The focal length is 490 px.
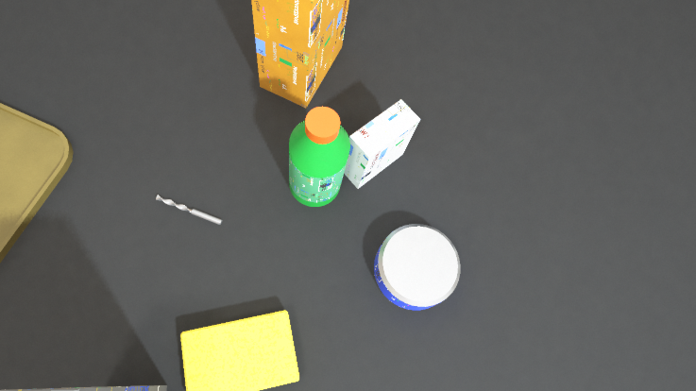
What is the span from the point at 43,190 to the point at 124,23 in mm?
228

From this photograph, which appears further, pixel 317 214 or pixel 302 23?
pixel 317 214

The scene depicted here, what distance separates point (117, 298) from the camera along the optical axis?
1.587ft

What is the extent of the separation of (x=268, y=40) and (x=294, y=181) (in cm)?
14.5

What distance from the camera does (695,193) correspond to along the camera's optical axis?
60.2 centimetres

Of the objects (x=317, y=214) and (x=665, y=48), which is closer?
(x=317, y=214)

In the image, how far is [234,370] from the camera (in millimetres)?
449

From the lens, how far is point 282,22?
45.9 centimetres

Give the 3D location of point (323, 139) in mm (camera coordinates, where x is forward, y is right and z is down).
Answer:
(418, -21, -48)

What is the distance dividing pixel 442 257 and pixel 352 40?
302mm

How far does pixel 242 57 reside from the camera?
0.597 metres

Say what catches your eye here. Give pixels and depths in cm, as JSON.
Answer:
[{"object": "box", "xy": [380, 143], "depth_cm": 48.1}, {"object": "bottle", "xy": [317, 157], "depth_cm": 43.9}, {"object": "sponge", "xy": [238, 357], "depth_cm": 45.4}]

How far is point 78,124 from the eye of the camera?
1.782ft

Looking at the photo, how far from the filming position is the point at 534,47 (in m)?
0.653

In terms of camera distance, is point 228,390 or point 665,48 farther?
point 665,48

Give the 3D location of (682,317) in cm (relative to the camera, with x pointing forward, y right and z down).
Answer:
(54.3, 36.7, 13.4)

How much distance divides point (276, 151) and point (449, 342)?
0.913 ft

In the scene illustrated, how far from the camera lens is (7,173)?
0.512 metres
